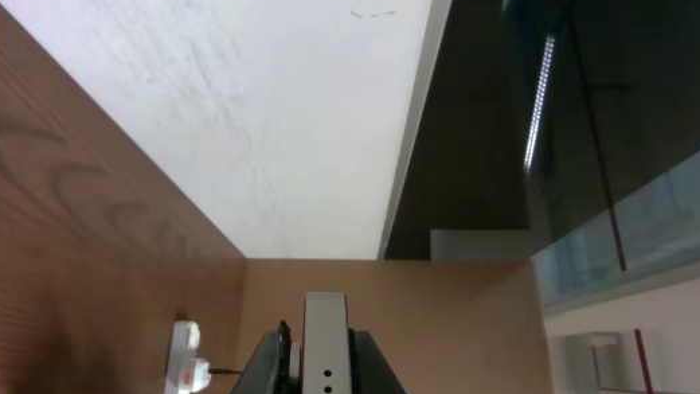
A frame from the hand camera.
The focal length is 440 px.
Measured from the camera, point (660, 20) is seventeen inches away.
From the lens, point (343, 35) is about fifteen inches away.
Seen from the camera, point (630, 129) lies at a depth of twenty-five inches.
